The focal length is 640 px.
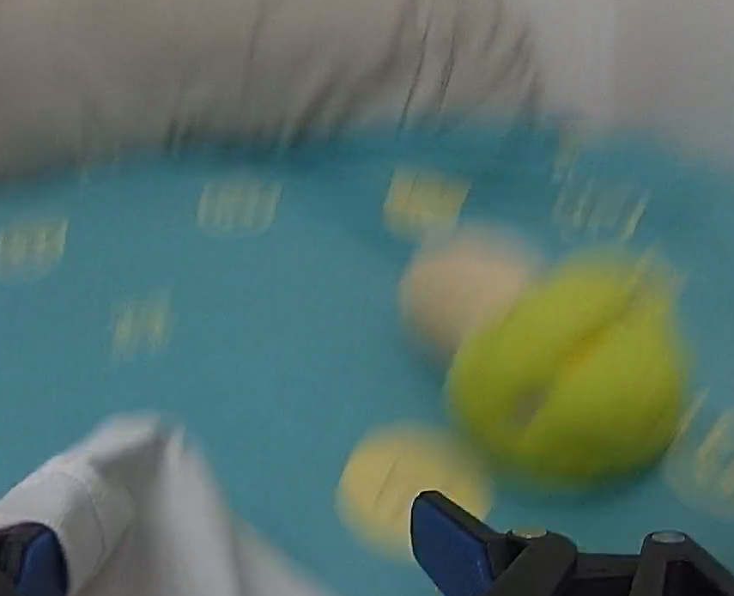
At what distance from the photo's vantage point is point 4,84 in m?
0.61

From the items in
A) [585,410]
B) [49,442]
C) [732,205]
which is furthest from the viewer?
[732,205]

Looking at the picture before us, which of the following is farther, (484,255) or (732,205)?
(732,205)

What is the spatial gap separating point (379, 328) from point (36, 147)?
0.49 meters

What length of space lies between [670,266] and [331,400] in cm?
30.1

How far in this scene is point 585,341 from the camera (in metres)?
0.27

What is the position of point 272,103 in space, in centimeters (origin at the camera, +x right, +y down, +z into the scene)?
(-9.4, -20.5, 64.5)

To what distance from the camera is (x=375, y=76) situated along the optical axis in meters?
0.65

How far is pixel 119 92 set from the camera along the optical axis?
624mm

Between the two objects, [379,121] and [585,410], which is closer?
[585,410]

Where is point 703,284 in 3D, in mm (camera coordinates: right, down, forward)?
(258, -15, 438)

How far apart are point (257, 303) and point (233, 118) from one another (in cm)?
31.3

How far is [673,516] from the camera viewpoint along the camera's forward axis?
0.864 feet

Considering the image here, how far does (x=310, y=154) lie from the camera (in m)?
0.65

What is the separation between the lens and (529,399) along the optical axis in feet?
0.88

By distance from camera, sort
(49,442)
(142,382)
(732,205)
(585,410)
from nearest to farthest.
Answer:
(585,410) < (49,442) < (142,382) < (732,205)

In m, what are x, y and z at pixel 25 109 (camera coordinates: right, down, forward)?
(-0.372, -0.221, 0.619)

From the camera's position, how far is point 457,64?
2.183ft

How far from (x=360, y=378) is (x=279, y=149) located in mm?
383

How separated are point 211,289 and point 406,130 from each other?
320 millimetres

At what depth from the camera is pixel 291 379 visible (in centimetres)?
34.1

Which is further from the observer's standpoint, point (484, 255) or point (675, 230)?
point (675, 230)

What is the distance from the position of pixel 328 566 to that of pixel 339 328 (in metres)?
0.17
